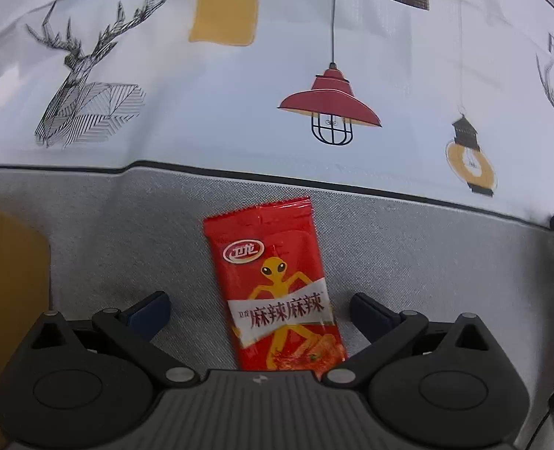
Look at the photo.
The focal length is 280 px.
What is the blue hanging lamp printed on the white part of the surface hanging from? The hanging lamp with the wide shade is red, not blue, and it is drawn hanging from a thin dark line.
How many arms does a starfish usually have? Most starfish have five arms, though some kinds have many more.
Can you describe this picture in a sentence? A red packet with a yellow cartoon figure lies on a grey and white printed surface, with the two dark fingers of a gripper on either side of it.
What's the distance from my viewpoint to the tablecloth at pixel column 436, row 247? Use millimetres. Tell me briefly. Around 168 millimetres.
